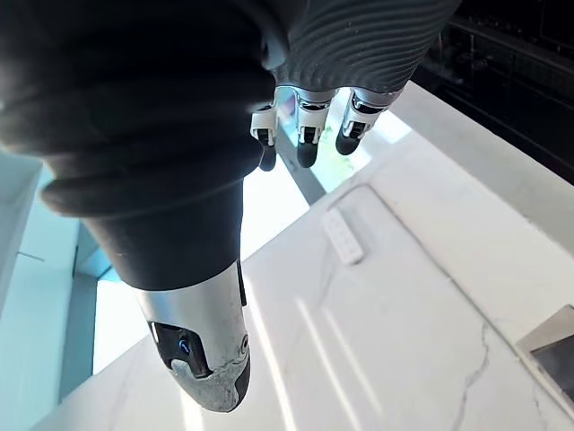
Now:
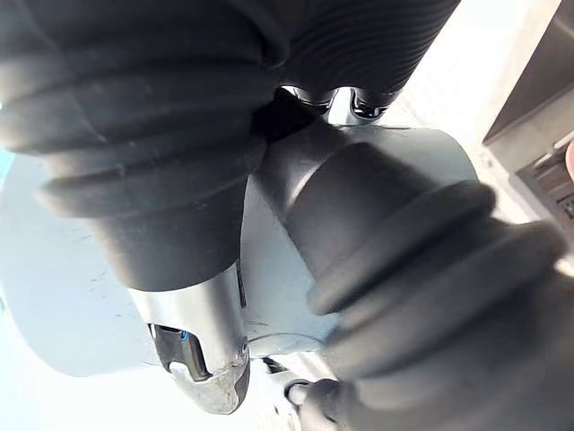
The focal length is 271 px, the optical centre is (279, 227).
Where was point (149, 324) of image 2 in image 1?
on the gripper
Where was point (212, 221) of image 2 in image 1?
on the gripper
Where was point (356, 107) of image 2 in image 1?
on the gripper
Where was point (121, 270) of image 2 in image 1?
on the gripper
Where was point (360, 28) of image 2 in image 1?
on the gripper
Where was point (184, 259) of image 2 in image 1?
on the gripper
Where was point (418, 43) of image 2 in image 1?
on the gripper
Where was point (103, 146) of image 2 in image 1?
on the gripper
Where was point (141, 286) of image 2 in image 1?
on the gripper
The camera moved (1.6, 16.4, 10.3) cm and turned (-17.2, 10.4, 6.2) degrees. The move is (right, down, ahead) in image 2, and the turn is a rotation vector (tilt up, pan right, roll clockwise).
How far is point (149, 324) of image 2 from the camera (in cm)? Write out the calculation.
In image 1: it moves with the camera, so can't triangulate
Depth by eye ≈ 7.4 cm
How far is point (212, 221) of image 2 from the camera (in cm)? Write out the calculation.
In image 1: it moves with the camera, so can't triangulate
Depth by eye ≈ 5.8 cm
